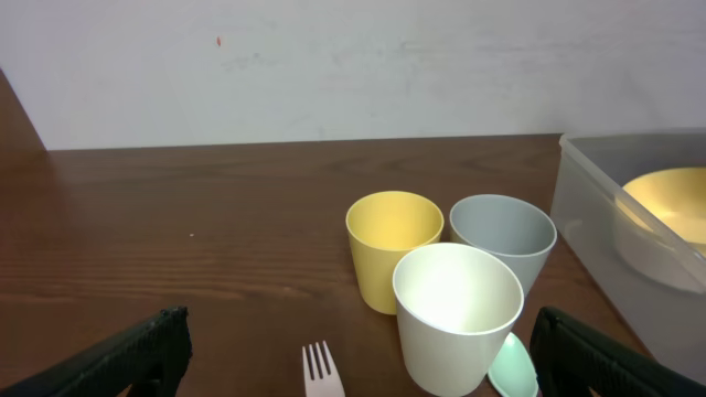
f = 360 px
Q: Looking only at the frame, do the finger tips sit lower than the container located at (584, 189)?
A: Yes.
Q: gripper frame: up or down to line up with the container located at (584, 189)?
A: For pointing at the container located at (584, 189), the required vertical shift in gripper coordinates is down.
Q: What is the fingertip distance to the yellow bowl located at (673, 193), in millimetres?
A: approx 400 millimetres
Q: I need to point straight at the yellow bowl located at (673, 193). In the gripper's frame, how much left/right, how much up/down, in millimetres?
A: Move 311 millimetres to the right and 74 millimetres down.
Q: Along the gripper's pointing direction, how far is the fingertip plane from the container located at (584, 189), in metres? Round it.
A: I'd say 0.22 metres.
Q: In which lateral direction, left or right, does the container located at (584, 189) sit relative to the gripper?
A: Looks like right.
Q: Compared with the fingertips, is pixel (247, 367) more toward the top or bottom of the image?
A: Pixel (247, 367) is closer to the bottom edge than the fingertips.
